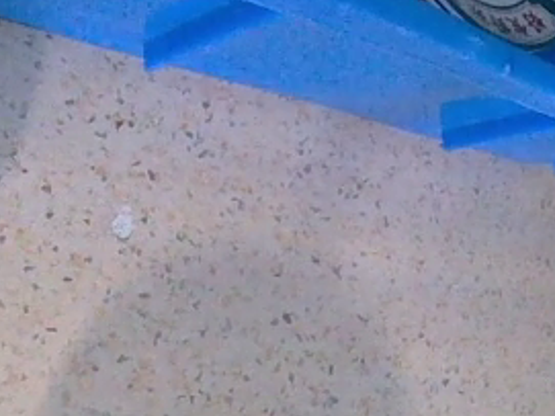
**Question:** Next: depth of the surface at 379,210 minus depth of the surface at 187,218.
**Answer:** 6.2 cm

**Question:** Is distance camera to the surface at 431,205 smaller than 16 cm? Return a boolean.
**Answer:** false

**Question:** Nearer to camera: the surface at 322,136, or the surface at 13,33?
**Answer:** the surface at 13,33

**Question:** Please give distance of the surface at 431,205 from the surface at 379,210.
**Answer:** 3.6 cm

**Question:** How far off is the surface at 295,193 from whoever took this picture?
**Answer:** 30.5 cm

**Question:** Guess how far the surface at 250,154 is from the lens.
**Answer:** 29.2 cm

**Question:** I'm wondering how far the surface at 187,218 is from the surface at 250,154.
**Answer:** 3.6 cm

**Question:** I'd like to know the distance between the surface at 13,33 and the surface at 322,136.
**Answer:** 12.2 cm

